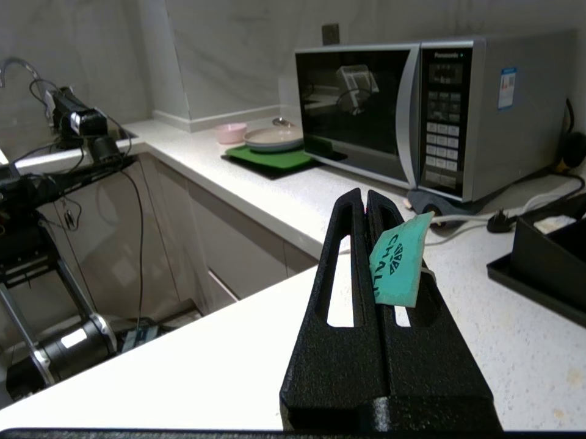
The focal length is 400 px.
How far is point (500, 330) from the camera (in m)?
0.45
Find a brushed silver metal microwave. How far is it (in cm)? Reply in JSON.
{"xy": [431, 114], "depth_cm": 67.1}
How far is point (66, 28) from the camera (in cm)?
162.8
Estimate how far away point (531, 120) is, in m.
0.74
